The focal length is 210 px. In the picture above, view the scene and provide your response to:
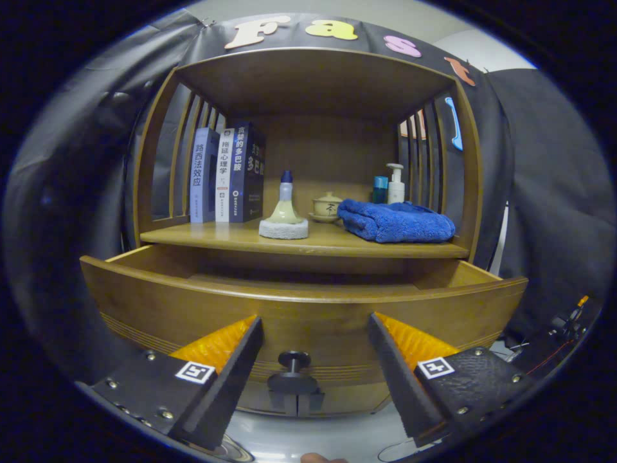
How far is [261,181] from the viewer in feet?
1.81

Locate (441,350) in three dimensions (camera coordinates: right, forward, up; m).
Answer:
(0.070, 0.076, -0.071)

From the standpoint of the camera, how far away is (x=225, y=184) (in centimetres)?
42.5

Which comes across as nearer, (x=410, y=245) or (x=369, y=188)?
(x=410, y=245)

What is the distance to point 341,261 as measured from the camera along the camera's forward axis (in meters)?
0.46

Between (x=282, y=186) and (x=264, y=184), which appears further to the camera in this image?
(x=264, y=184)

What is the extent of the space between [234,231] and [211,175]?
194 mm

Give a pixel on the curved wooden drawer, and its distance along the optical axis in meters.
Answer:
(304, 302), 0.140 meters

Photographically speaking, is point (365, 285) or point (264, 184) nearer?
point (365, 285)

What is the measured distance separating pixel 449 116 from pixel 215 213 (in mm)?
902

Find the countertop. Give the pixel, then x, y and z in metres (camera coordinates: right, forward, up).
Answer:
(233,239), at (-0.101, 0.272, -0.012)

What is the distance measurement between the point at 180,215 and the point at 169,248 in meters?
0.10

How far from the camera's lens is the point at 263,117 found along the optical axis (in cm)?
54.0

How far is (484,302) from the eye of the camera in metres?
0.14

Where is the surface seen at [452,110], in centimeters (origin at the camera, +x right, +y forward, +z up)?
(56.5, 55.3, 56.9)

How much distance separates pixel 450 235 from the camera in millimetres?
294

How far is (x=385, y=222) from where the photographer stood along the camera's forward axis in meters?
0.28

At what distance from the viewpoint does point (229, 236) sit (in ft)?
0.95

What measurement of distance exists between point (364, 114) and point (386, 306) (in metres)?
0.58
